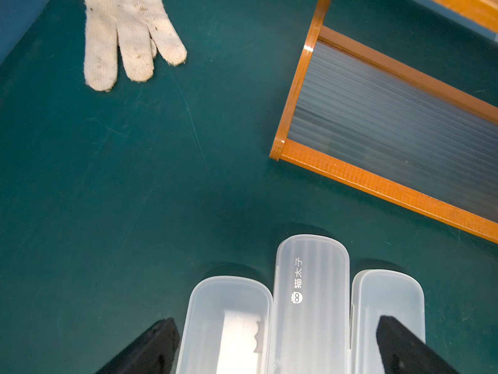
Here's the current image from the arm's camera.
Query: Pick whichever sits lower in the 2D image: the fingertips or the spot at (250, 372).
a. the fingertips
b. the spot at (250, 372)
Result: b.
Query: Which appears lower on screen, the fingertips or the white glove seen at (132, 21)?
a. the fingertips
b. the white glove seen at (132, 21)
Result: a.
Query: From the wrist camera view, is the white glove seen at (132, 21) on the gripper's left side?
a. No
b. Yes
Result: b.
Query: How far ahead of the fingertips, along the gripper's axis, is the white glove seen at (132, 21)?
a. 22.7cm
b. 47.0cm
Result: a.
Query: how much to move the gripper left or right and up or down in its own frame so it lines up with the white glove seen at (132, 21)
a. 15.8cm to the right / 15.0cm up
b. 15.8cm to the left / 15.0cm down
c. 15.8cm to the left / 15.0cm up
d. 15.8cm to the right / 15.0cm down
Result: c.
